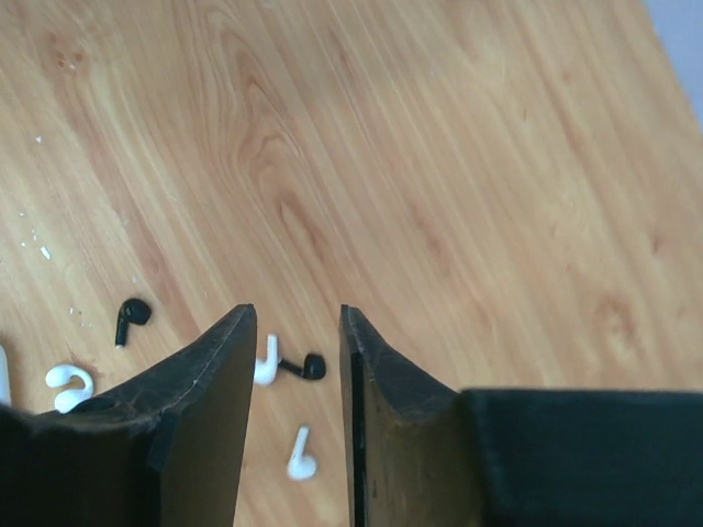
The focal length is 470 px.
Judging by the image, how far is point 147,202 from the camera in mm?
288

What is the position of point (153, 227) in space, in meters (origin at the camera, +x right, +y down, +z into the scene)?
(-0.125, -0.023, 0.288)

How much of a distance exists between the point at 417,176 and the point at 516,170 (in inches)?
3.13

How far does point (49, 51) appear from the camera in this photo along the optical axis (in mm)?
278

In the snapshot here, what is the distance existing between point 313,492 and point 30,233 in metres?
0.24

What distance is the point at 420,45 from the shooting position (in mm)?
349

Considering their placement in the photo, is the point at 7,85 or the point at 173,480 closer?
the point at 173,480

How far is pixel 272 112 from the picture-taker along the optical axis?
31.5 centimetres

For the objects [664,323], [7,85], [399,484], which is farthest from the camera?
[664,323]

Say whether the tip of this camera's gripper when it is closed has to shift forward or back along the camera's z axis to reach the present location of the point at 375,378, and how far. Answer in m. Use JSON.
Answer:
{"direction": "back", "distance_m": 0.062}

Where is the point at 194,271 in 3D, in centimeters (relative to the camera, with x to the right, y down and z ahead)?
(-10.0, 0.5, 29.3)

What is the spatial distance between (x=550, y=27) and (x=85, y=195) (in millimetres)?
366

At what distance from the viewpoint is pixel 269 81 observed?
31.6 centimetres

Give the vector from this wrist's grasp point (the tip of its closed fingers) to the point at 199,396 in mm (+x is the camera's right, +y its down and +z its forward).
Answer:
(-8, 6, -69)

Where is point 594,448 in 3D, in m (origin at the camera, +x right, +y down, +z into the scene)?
(0.016, 0.012, 0.033)

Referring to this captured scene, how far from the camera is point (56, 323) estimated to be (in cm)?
26.8

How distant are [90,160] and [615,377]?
40.2 centimetres

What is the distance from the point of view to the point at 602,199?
38.1 centimetres

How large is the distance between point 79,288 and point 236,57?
181 millimetres

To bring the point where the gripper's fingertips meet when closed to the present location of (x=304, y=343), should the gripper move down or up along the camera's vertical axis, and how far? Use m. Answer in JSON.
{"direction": "down", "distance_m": 0.035}

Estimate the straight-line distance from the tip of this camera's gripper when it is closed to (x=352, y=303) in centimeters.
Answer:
17.3

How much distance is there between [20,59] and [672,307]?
0.50 m

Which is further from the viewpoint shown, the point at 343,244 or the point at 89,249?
the point at 343,244

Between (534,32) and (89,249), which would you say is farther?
(534,32)

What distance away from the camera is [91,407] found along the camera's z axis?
2.66 inches

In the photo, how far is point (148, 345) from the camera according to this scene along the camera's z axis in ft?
0.93

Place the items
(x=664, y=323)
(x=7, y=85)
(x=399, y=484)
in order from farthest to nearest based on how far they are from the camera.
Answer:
(x=664, y=323)
(x=7, y=85)
(x=399, y=484)
